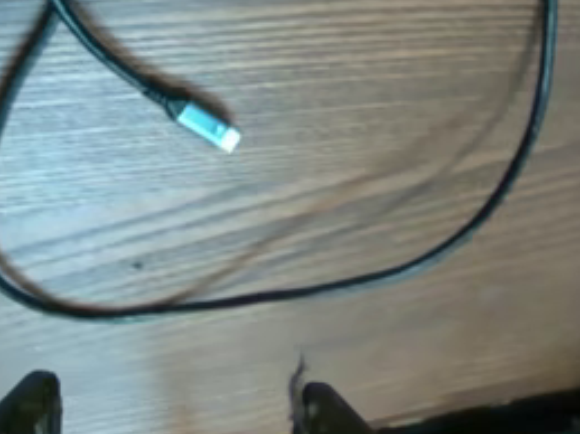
Depth of the point at <314, 215> from the viewer?
a: 25.7 inches
b: 12.8 inches
b

I'd like the distance from the camera to the point at <77, 227>.
a: 11.3 inches
b: 32.5 inches
c: 19.1 inches
d: 6.6 inches
a

What's the distance to the point at <5, 296> from the camera position?
a: 11.8 inches
b: 18.7 inches
a

From where this photo was taken, how far away is the point at <126, 133>?
a: 6.0 inches
b: 10.4 inches
b

Give me the direct distance from the point at <314, 215> to the point at <126, 133>.
a: 3.9 inches
b: 7.9 inches
a

i need the depth for the point at <12, 184>
a: 5.3 inches
b: 10.4 inches
b

The point at <348, 70> — depth?
a: 3.6 inches
b: 19.1 inches
c: 11.0 inches
d: 6.3 inches
c

How much distance separates the camera from the point at <352, 19>?
a: 10.4 inches
b: 17.1 inches
a

